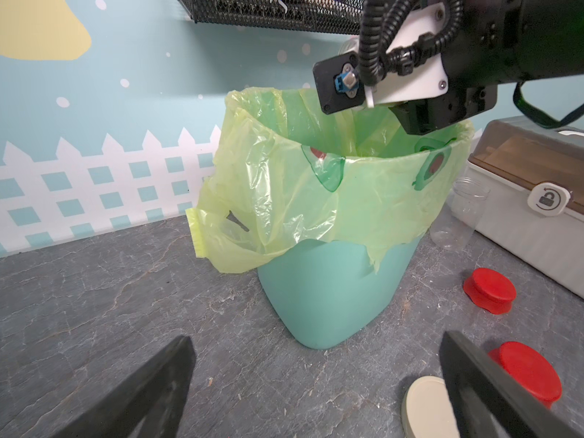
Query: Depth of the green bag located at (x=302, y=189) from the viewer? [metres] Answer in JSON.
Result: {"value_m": 0.164}
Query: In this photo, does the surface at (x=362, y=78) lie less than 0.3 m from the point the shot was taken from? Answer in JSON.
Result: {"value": true}
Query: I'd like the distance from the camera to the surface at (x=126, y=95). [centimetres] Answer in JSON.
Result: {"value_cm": 43.7}
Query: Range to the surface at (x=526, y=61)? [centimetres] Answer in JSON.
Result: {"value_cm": 12.4}
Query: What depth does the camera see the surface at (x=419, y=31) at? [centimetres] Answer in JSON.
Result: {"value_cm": 15.0}
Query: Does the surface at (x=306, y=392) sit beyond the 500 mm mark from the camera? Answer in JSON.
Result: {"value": false}
